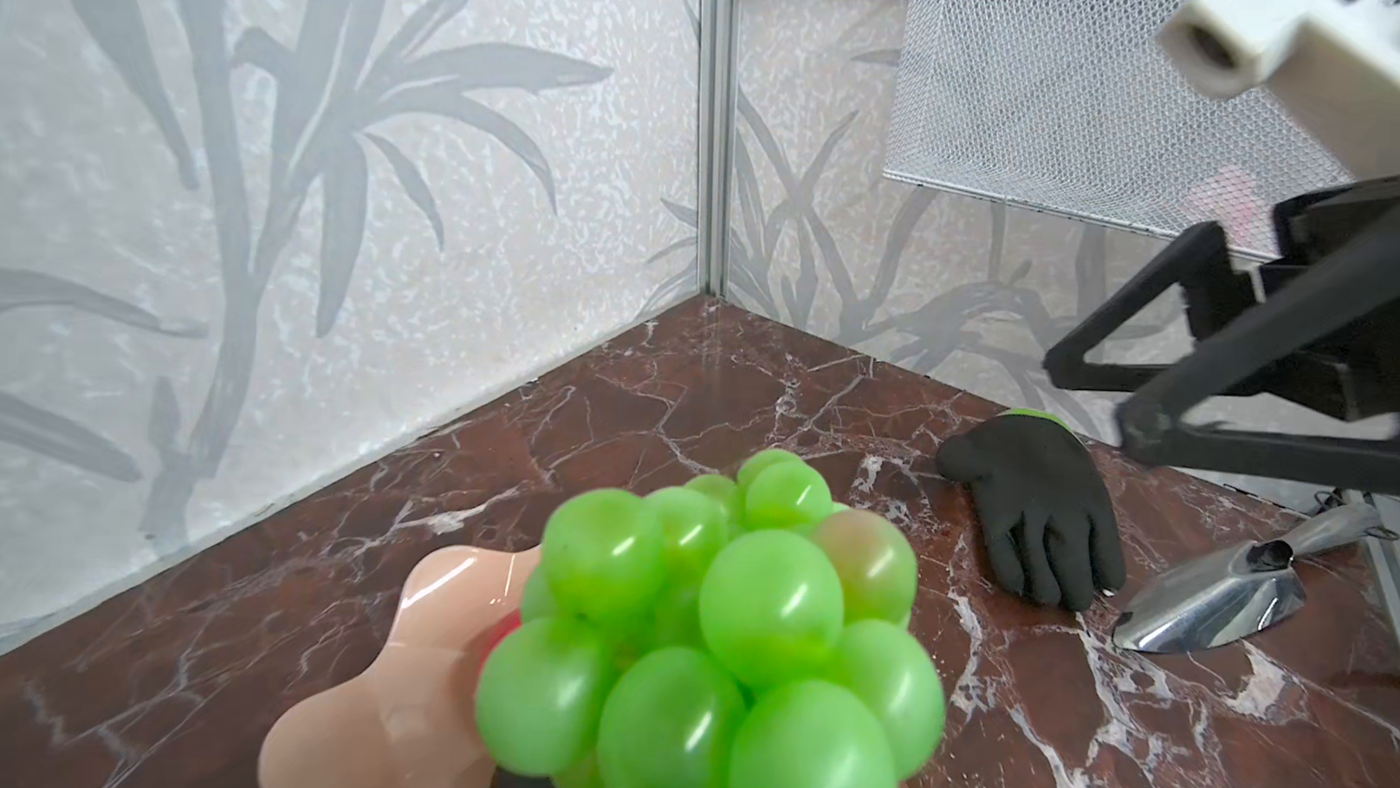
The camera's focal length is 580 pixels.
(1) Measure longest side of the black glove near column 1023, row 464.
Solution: It comes to about 17.1 centimeters.
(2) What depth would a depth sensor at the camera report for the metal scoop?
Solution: Roughly 40.7 centimeters.
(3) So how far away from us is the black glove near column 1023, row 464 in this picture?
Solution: It's about 49.0 centimeters away.
